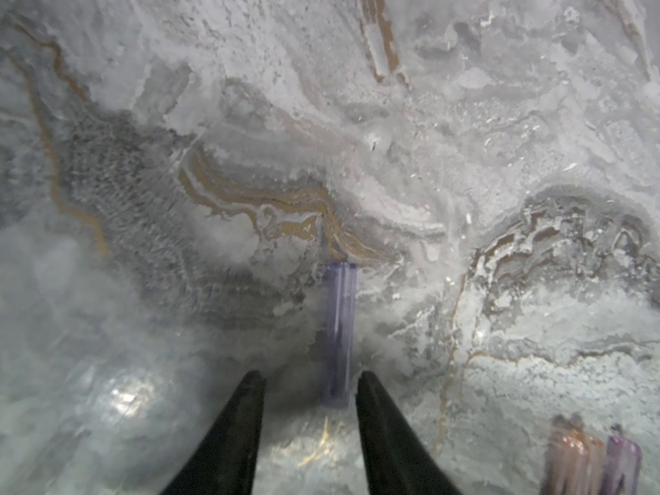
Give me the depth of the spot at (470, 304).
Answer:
4.7 inches
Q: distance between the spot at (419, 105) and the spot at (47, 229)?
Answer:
5.2 inches
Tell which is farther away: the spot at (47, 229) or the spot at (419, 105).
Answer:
The spot at (419, 105)
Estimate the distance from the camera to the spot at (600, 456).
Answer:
5.5 inches
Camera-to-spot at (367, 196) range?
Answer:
4.1 inches
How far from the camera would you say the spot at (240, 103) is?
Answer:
3.6 inches
